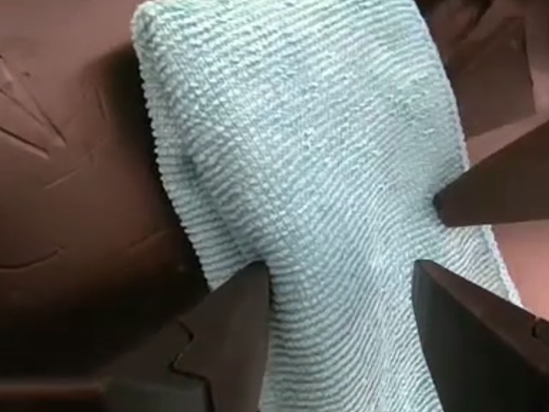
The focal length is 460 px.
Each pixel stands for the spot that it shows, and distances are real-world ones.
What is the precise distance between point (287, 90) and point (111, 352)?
0.076 metres

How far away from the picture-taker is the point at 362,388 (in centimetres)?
12.0

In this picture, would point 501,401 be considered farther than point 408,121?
No

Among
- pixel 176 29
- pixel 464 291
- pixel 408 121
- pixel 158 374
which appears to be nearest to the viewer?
pixel 158 374

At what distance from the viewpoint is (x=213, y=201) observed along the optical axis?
0.112 metres

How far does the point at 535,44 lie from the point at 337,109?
82mm

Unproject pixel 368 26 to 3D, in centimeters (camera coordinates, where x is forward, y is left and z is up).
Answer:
(13.7, -2.8, 5.4)

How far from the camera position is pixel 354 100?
5.18 inches

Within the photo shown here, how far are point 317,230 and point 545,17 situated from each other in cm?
11.2

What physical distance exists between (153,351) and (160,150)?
58 mm

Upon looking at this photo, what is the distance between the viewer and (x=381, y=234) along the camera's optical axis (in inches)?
5.17

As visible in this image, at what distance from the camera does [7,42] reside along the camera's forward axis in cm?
9.6

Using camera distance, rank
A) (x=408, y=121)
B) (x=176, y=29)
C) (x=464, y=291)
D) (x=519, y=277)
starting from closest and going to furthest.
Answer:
(x=464, y=291)
(x=176, y=29)
(x=408, y=121)
(x=519, y=277)

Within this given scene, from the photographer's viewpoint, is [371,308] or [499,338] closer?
[499,338]

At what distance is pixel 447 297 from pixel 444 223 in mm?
67

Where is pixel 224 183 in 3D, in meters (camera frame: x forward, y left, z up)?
(0.109, 0.012, 0.005)

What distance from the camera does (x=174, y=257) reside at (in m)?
0.116

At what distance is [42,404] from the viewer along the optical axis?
0.120 feet

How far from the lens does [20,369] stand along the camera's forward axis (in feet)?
0.318

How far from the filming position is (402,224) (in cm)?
13.8

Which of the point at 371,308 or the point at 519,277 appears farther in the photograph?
the point at 519,277

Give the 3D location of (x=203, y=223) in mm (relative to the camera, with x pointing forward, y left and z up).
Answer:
(114, 17, -4)

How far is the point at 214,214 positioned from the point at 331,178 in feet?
0.106
